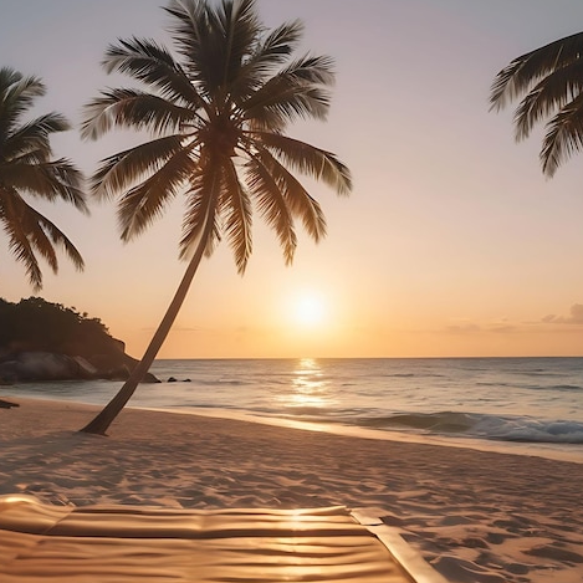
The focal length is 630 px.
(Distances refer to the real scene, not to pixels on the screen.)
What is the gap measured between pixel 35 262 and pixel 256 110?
31.3ft

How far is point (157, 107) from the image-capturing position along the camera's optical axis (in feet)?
41.7

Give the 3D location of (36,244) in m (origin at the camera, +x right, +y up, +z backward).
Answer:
(-7.38, 1.37, -17.86)

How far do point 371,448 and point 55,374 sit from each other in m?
48.9

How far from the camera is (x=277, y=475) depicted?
808cm

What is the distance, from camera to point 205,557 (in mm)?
1975

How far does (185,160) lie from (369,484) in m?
8.11

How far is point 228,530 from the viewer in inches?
91.6

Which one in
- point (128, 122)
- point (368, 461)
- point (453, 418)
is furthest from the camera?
point (453, 418)

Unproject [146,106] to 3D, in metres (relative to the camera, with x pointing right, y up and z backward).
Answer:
(-2.97, 3.78, -12.64)

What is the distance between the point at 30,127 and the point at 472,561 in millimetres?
18031

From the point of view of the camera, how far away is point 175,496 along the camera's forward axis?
6330mm

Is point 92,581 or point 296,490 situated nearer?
point 92,581

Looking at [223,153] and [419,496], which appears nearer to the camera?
[419,496]

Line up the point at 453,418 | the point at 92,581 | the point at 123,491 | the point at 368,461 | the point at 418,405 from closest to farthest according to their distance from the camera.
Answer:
the point at 92,581 → the point at 123,491 → the point at 368,461 → the point at 453,418 → the point at 418,405

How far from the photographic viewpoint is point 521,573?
161 inches

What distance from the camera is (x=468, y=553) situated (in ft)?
14.8

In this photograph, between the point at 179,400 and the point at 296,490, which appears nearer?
the point at 296,490

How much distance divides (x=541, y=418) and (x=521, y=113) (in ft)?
50.1

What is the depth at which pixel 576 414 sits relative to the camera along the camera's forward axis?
2545 cm

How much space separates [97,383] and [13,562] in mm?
55134

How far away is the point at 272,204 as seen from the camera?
14.1 m

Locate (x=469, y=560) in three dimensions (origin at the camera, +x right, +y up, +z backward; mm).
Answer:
(1212, -1833, -4330)
